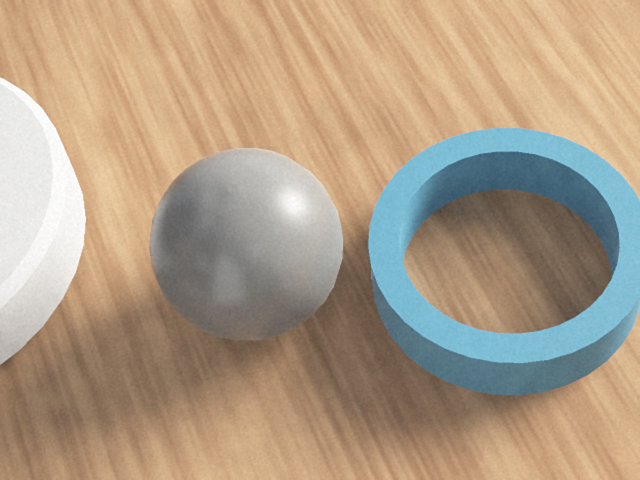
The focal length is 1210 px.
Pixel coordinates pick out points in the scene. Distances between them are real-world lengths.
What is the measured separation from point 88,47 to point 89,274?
4.59 inches

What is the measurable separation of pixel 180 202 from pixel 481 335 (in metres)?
0.109

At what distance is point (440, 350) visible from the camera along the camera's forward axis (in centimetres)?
40.3

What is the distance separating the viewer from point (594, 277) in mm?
437

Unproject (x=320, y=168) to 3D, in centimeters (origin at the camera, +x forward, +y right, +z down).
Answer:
(47.5, 0.0, -2.8)

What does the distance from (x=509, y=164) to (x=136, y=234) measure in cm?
14.4

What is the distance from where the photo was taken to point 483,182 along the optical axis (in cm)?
45.7

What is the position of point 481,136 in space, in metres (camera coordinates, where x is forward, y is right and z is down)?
(0.446, 0.060, -0.038)

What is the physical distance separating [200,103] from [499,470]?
198 mm

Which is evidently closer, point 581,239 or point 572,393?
point 572,393

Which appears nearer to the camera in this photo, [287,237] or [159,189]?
[287,237]

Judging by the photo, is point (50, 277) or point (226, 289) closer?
point (226, 289)

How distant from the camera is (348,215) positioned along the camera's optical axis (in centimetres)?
46.1

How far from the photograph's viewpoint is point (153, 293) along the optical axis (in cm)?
45.0

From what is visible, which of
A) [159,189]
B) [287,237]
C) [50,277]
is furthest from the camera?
[159,189]

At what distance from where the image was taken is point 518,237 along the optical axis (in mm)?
449

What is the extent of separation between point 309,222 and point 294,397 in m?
0.067

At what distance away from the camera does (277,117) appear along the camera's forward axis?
49.1cm

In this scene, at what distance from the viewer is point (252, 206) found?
0.387 m

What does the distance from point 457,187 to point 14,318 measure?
0.169 meters

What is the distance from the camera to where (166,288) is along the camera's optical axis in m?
0.403

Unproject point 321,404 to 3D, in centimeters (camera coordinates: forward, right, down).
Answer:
(41.9, 0.1, 5.7)

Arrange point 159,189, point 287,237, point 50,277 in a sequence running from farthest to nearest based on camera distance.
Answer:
point 159,189 > point 50,277 > point 287,237
